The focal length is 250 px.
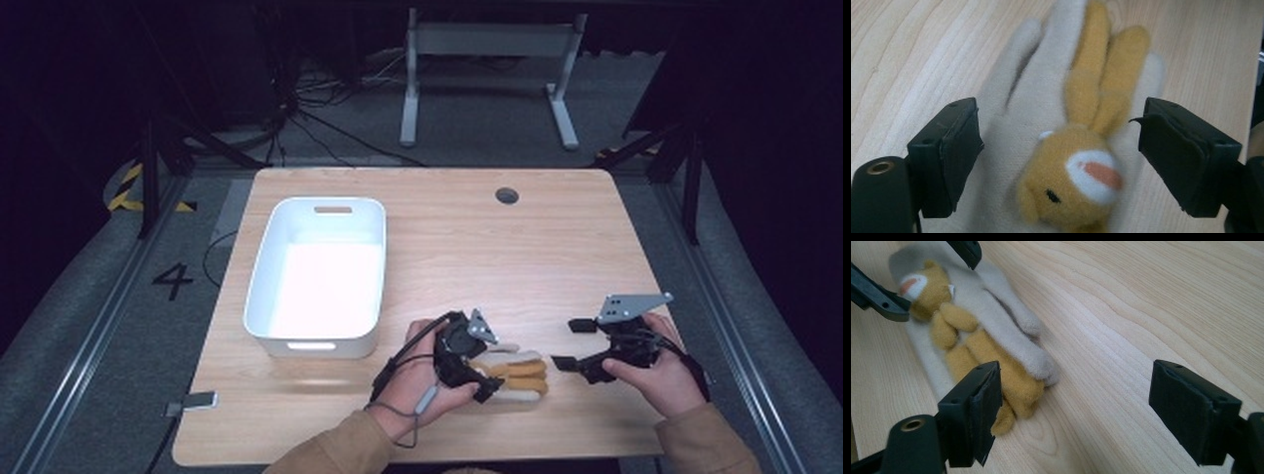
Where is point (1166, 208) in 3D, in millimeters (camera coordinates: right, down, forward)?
(63, 53, 146)

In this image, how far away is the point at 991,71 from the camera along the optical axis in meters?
0.157

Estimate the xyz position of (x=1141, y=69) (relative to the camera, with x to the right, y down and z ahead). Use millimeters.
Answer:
(56, -32, 171)

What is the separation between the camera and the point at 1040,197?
8.9 cm

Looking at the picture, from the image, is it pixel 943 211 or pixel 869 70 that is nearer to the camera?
pixel 943 211

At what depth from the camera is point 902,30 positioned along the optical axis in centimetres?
15.7

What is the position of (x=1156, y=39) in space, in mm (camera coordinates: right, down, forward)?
(72, -56, 187)

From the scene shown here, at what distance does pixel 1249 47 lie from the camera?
0.656ft

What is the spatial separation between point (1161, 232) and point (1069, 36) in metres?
0.120

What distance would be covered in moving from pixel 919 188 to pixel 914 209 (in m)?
0.013

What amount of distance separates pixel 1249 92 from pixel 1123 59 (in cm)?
9.9

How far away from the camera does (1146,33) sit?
18.3 cm

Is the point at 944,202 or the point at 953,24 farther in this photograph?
the point at 953,24

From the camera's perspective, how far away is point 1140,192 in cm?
14.7

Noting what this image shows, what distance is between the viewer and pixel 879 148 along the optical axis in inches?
5.13

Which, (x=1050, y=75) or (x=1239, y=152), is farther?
(x=1050, y=75)

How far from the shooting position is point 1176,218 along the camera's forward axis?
0.145 metres

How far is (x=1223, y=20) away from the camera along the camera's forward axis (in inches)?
8.07

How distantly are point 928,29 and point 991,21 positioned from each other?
4.1 centimetres

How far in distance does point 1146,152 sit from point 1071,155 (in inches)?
1.33

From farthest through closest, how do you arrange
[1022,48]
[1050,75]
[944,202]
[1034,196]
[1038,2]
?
1. [1038,2]
2. [1022,48]
3. [1050,75]
4. [1034,196]
5. [944,202]

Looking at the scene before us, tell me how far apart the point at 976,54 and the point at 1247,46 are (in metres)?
0.203

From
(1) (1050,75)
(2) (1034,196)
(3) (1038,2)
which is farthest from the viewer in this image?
(3) (1038,2)
